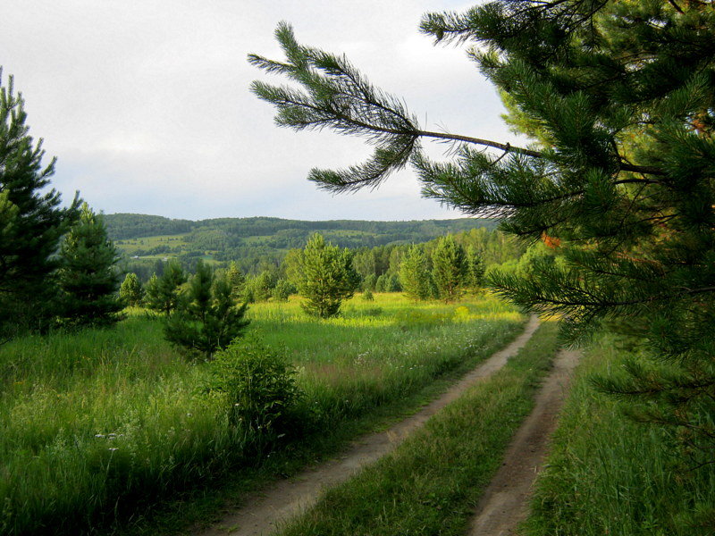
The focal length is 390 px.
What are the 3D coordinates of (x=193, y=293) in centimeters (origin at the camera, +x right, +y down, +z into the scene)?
(-392, 61, 943)

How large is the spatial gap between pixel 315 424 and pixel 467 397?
3070mm

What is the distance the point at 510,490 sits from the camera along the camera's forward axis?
14.5 ft

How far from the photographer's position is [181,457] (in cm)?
468

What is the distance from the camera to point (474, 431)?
19.5ft

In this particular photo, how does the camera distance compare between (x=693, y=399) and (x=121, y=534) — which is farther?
(x=121, y=534)

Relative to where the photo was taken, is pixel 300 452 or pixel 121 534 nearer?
pixel 121 534

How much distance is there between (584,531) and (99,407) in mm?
6010

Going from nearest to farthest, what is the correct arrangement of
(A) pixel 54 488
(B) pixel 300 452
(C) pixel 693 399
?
(C) pixel 693 399, (A) pixel 54 488, (B) pixel 300 452

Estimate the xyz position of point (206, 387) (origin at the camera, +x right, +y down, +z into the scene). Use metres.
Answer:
(-2.30, 1.81, 5.99)

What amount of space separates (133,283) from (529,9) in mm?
39484

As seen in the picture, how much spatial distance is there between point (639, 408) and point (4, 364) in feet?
36.1

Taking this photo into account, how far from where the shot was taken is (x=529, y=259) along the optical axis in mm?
35531

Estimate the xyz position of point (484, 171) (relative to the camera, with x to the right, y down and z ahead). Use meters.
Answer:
(0.69, -0.52, 2.12)

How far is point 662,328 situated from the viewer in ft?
6.24

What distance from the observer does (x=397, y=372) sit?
30.3 feet

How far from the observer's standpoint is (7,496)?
3.52 m

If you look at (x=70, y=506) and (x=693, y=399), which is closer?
(x=693, y=399)

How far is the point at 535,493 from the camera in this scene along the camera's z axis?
4.21 meters

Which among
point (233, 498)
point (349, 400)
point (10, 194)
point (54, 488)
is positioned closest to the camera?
point (54, 488)

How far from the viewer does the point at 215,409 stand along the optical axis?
18.5 feet

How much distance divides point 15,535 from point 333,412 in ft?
14.2

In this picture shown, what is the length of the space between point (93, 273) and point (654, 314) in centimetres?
1595
